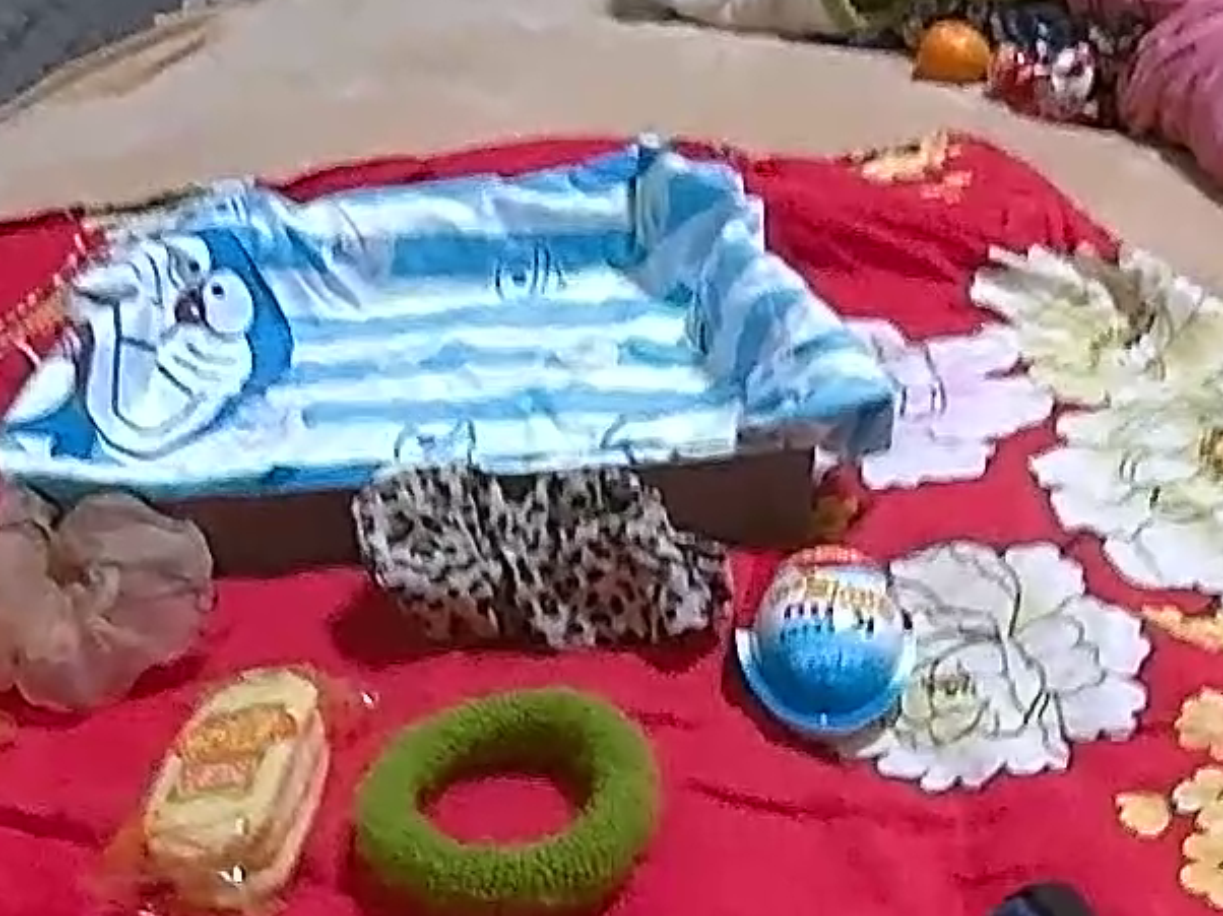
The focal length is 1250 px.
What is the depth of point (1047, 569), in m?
0.378
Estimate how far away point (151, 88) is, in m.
1.156
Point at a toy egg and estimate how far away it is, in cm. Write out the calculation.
Position in the image: (825, 652)
Edge pixels: (760, 600), (901, 689)
Apparent size = sqrt((901 - 760)**2 + (689 - 600)**2) = 167 px
Actual size ~ 4.8 cm
Depth = focal length * actual size / apparent size = 1250 * 4.8 / 167 = 35.9 cm
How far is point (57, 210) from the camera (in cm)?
81.1
